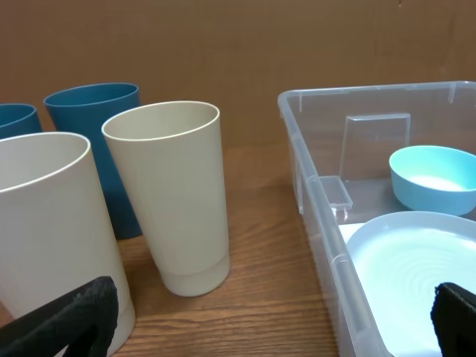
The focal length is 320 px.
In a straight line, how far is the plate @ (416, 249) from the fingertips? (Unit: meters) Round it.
About 0.27 metres.
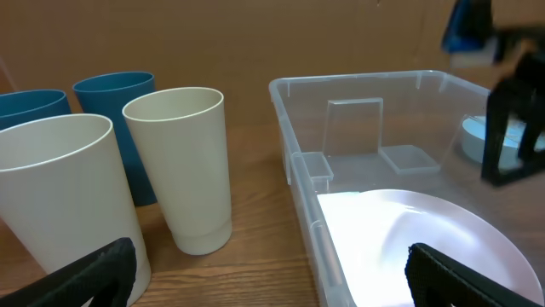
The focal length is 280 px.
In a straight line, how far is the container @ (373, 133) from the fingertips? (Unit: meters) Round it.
About 0.42 metres.
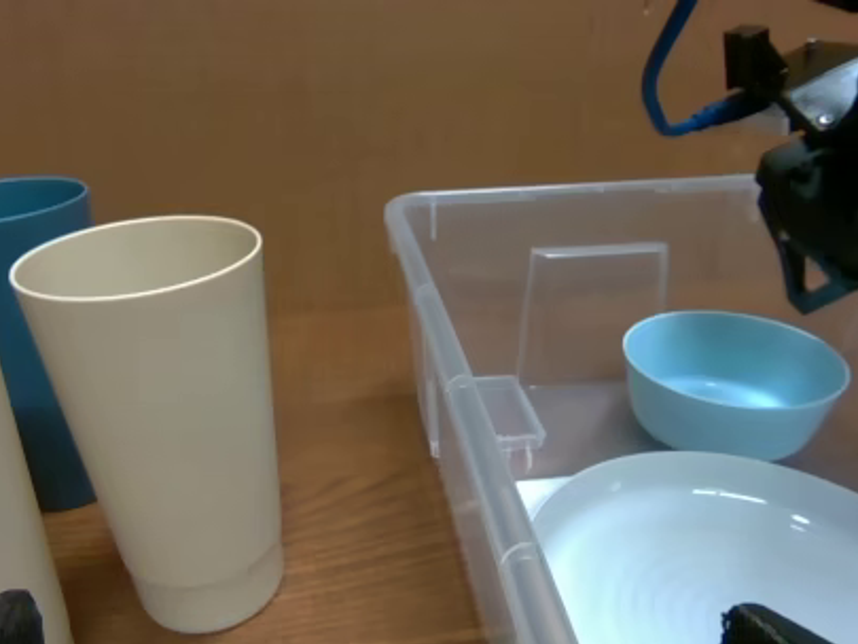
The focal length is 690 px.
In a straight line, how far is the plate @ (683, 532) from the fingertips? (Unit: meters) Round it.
About 0.27 metres.
